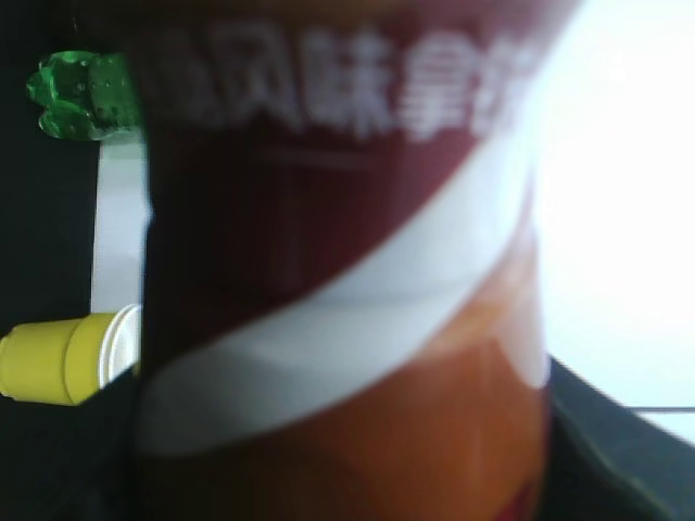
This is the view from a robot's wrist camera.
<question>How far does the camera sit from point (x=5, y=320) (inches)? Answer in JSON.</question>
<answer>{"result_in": 13.4}</answer>
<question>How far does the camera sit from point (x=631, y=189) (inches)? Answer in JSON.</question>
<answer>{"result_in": 16.5}</answer>
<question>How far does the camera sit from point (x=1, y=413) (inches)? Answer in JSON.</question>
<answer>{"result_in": 13.1}</answer>
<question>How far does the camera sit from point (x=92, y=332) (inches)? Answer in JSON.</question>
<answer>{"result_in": 12.6}</answer>
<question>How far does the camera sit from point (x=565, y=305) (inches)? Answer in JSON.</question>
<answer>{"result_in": 16.9}</answer>
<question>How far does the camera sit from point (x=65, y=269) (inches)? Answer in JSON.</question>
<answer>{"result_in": 15.3}</answer>
